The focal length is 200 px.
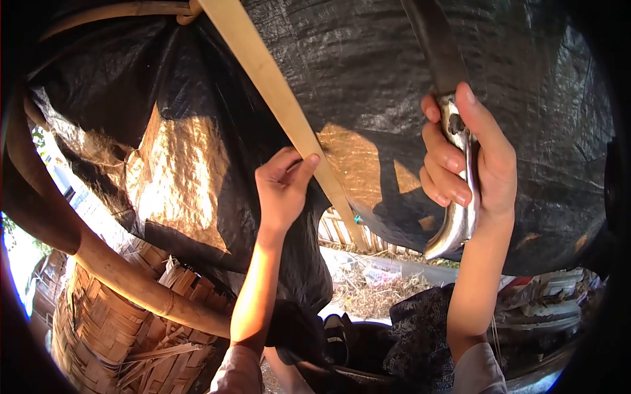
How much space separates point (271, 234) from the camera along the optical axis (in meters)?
0.255

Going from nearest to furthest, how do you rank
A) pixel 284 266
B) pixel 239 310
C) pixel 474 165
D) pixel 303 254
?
pixel 474 165 → pixel 239 310 → pixel 284 266 → pixel 303 254

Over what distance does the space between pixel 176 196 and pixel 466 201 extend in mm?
586

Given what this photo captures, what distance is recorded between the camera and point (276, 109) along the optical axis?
19.3 centimetres

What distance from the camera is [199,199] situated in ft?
1.542

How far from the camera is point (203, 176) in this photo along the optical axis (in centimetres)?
46.0

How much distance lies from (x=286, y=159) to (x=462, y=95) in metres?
0.207

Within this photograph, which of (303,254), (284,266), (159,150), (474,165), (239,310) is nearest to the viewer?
(474,165)

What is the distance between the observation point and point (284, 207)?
245mm

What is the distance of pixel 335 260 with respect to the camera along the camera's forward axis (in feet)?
4.542

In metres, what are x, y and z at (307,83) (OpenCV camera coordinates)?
(-0.011, -0.262, 0.451)

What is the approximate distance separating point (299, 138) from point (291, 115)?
0.113ft

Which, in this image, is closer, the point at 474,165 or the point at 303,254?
the point at 474,165

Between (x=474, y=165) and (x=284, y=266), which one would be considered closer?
(x=474, y=165)

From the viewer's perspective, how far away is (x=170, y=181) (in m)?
0.446

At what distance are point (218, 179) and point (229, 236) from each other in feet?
0.518

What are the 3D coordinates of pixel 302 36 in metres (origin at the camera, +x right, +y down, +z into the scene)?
(-0.021, -0.341, 0.357)

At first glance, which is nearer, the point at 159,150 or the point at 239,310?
the point at 239,310

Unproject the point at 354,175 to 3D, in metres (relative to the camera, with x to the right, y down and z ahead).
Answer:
(0.137, -0.042, 0.630)

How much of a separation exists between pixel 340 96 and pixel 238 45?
1.208 ft

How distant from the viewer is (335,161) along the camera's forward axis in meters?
0.613

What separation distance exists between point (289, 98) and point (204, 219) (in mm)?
434

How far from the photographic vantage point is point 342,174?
0.642 m
